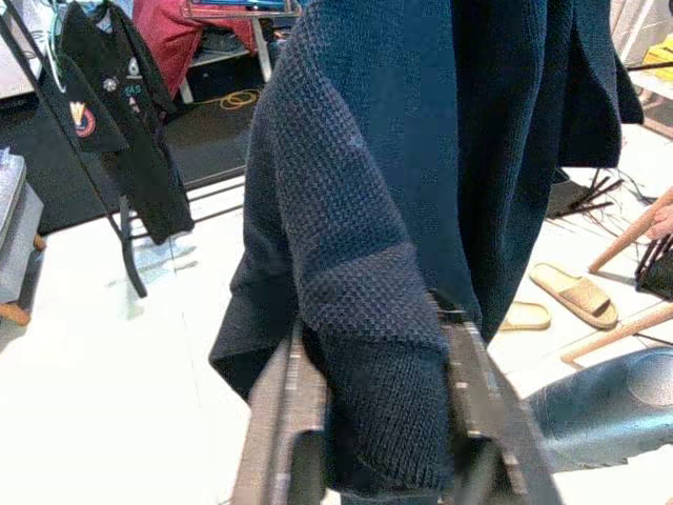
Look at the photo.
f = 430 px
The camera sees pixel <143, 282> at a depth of one hundred twenty-two centimetres.
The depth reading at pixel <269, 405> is six centimetres.
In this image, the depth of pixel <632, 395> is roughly thirty-eight centimetres.
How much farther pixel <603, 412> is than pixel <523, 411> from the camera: thirty-three centimetres.
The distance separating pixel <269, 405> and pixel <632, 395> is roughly forty-three centimetres.
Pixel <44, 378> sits one hundred two centimetres from the camera.
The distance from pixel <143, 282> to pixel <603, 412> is one hundred seventeen centimetres.
